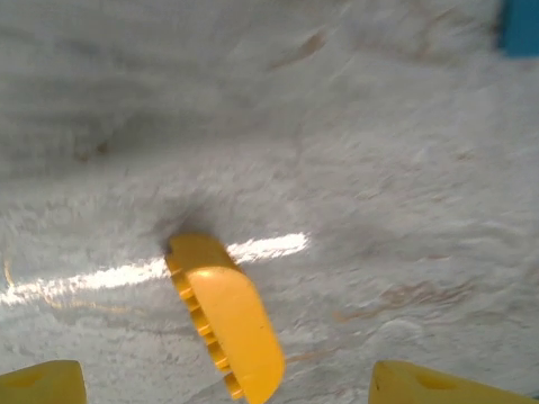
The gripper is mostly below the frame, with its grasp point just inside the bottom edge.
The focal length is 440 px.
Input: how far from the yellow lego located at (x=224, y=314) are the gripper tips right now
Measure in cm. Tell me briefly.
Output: About 5.2 centimeters straight-line.
